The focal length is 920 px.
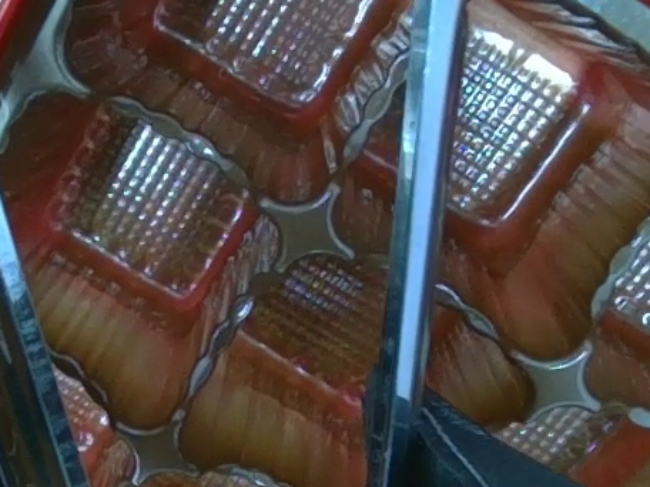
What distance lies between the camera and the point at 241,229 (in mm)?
136

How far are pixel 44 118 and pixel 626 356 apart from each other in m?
0.093

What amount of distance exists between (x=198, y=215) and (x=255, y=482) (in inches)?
1.84

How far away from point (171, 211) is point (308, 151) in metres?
0.022

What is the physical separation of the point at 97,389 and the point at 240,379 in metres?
0.023

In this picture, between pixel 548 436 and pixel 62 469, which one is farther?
pixel 548 436

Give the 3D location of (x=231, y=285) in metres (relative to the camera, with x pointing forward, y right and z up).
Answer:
(0.140, -0.015, -0.006)

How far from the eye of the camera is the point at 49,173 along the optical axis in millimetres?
129

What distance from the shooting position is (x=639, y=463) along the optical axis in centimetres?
15.0

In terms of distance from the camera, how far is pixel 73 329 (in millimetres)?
141

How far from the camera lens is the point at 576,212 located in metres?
0.145

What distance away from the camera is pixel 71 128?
127mm

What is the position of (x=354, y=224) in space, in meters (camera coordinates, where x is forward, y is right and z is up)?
(0.133, 0.004, 0.003)

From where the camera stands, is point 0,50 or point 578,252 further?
point 578,252

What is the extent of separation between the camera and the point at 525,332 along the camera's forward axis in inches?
5.65

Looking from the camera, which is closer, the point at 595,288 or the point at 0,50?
the point at 0,50

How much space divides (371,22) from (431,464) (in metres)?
0.060

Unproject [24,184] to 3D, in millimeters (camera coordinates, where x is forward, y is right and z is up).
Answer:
(128, -43, 9)

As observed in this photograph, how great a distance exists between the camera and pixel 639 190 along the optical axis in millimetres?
141

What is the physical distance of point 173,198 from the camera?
13.6 centimetres

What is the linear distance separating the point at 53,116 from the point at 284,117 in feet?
0.107
